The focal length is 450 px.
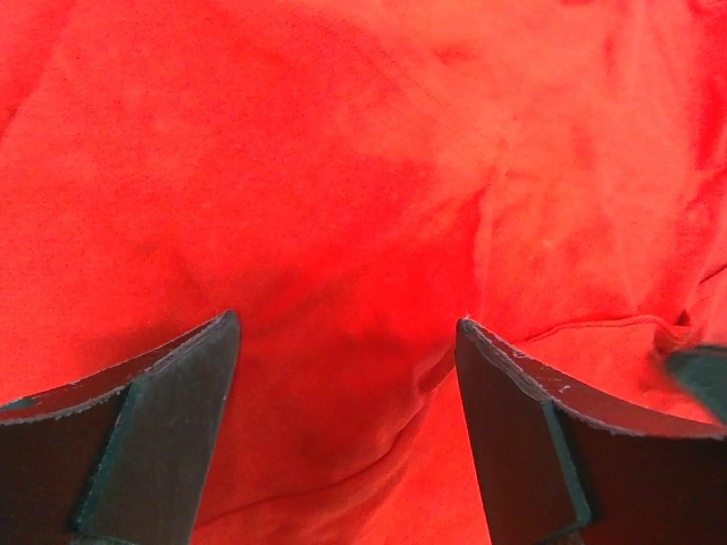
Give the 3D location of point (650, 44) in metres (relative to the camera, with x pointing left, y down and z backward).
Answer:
(-0.157, -0.126, -0.239)

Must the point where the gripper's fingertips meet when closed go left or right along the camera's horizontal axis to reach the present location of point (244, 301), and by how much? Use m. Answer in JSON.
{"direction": "left", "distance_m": 0.034}

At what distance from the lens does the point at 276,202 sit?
6.13 inches

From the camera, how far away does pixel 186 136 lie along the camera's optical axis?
5.51 inches

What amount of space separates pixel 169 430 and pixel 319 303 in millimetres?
76

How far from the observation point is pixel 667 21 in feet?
0.804

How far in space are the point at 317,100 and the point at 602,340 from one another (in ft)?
0.639

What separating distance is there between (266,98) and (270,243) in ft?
0.162

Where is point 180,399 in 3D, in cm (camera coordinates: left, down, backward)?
(4.3, 2.9, -10.5)

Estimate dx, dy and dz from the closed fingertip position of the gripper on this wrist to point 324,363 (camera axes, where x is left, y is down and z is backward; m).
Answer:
(0.008, 0.016, -0.019)

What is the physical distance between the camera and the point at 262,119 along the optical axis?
0.493ft

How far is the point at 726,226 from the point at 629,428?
304mm

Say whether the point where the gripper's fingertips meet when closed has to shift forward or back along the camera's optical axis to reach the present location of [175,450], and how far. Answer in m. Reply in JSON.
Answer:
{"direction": "back", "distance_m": 0.047}

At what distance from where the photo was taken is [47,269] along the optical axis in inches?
4.98

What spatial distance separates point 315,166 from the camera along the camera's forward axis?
0.527 ft

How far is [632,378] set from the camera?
250mm

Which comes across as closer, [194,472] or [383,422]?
[194,472]

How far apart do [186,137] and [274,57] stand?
0.136 ft

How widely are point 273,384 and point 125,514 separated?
0.263 ft

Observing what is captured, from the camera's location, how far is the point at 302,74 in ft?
0.509

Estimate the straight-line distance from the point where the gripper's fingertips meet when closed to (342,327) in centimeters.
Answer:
2.1

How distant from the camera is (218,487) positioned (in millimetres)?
155

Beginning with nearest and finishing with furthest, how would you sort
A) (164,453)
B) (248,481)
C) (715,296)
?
(164,453), (248,481), (715,296)

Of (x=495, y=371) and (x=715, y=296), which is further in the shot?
(x=715, y=296)

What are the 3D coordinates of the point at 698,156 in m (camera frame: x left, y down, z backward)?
(-0.204, -0.072, -0.267)

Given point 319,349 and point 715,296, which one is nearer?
point 319,349

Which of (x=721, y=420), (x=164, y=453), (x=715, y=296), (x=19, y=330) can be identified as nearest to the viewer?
(x=164, y=453)
